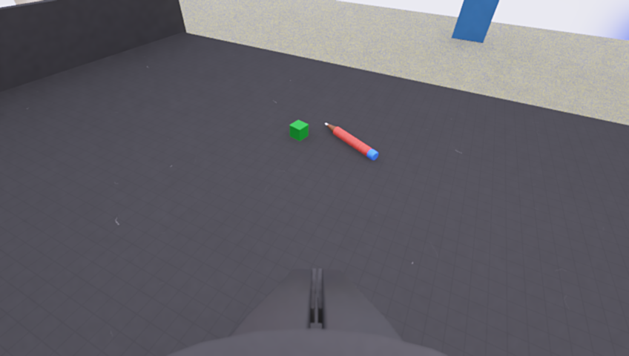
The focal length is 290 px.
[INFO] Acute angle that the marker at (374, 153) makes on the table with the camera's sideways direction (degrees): 51
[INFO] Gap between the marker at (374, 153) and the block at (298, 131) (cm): 3.9
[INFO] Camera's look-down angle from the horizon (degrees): 41
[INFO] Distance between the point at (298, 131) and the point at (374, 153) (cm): 12.9
